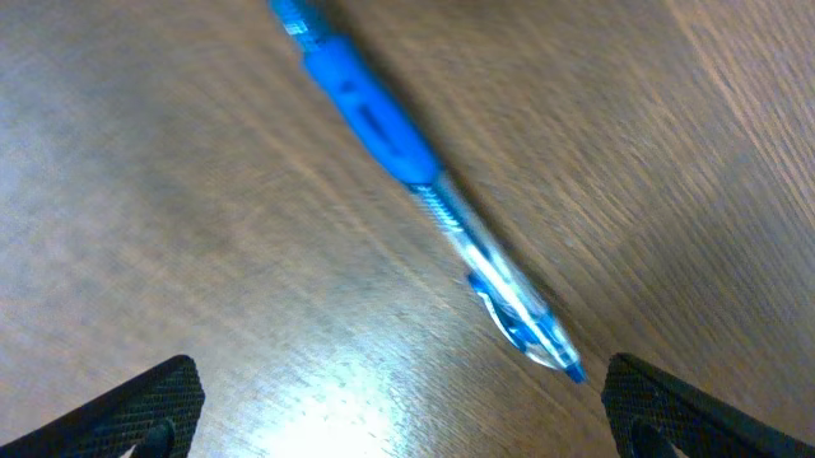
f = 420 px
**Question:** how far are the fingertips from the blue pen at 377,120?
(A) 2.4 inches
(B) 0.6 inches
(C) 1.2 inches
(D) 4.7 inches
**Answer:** (A) 2.4 inches

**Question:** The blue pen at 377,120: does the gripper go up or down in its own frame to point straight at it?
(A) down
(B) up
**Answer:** (B) up

